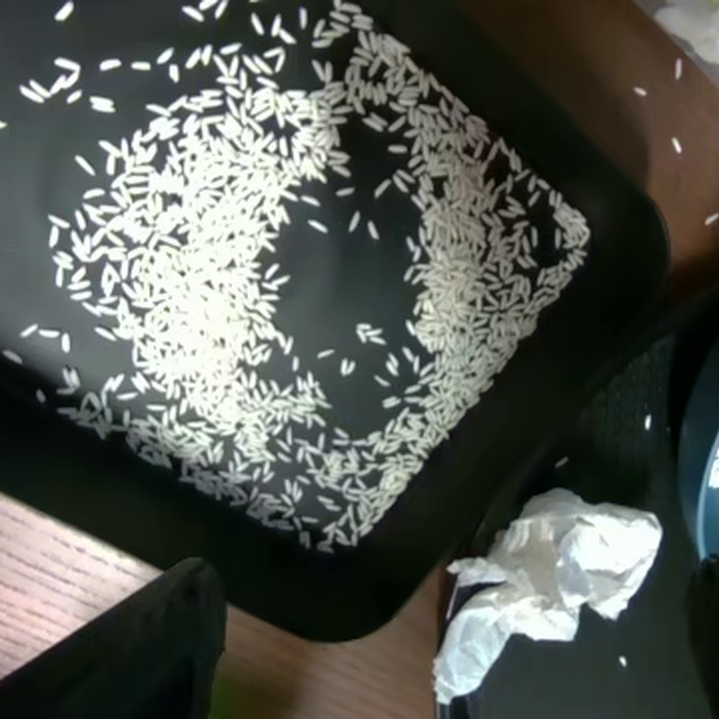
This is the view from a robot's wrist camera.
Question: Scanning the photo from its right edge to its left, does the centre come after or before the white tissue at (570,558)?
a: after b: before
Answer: a

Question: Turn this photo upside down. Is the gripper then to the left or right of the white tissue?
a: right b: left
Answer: a

